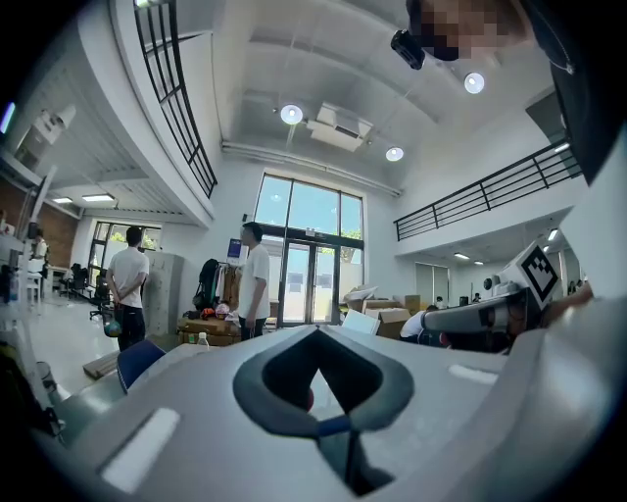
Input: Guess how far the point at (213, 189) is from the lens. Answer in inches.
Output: 127.6
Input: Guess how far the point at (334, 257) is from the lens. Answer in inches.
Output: 170.2
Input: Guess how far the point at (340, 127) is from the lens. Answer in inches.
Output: 106.2
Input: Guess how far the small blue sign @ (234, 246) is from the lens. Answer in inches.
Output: 126.4
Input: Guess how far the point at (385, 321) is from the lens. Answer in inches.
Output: 89.6
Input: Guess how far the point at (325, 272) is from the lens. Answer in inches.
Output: 163.8
